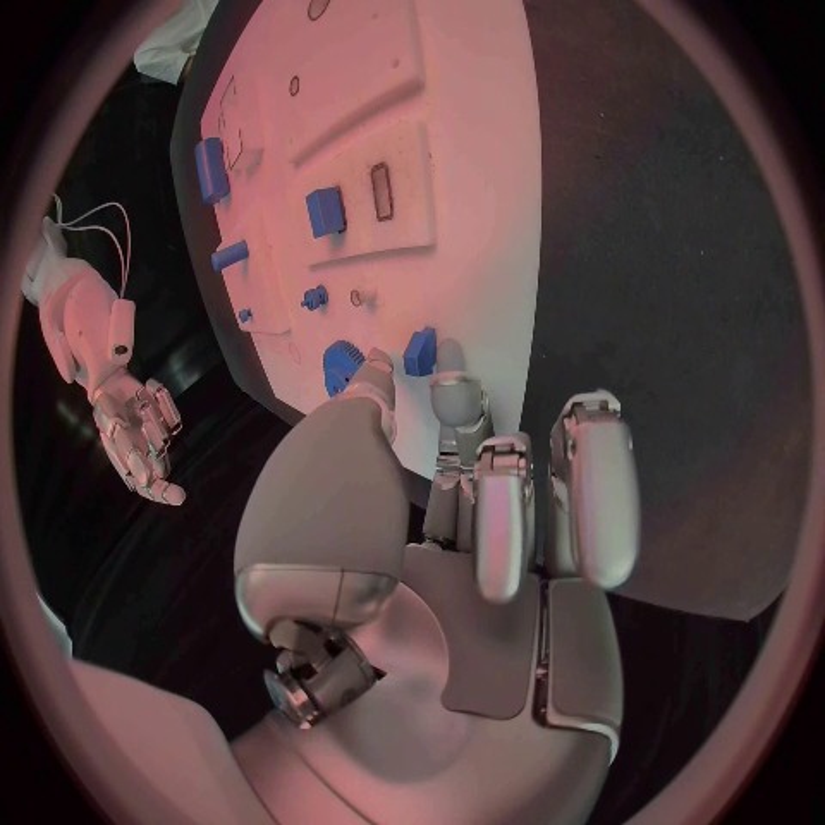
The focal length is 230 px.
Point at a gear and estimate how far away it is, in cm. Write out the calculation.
Location: (342, 365)
Edge pixels: (325, 383), (353, 344)
Apparent size = sqrt((353 - 325)^2 + (383 - 344)^2) = 48 px
Physical size ≈ 4.1 cm
Depth = focal length * physical size / apparent size = 230 * 4.1 / 48 = 19.6 cm
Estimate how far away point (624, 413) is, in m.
0.10
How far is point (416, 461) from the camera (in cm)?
21.4
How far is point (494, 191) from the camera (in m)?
0.09
